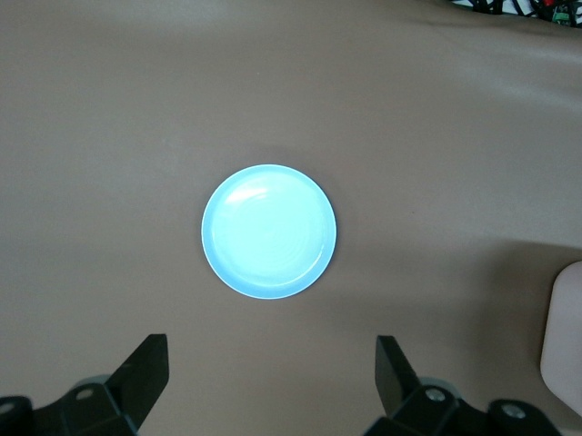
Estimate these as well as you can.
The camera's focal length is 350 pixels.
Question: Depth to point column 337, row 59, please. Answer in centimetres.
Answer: 49.6 cm.

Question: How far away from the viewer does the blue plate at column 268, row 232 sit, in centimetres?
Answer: 49.9 cm.

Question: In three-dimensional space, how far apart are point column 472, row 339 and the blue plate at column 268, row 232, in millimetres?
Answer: 329 mm.

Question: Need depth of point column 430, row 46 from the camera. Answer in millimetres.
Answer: 493 mm.

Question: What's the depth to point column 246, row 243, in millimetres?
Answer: 500 mm.

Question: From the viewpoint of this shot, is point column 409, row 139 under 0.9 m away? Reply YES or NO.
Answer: YES.

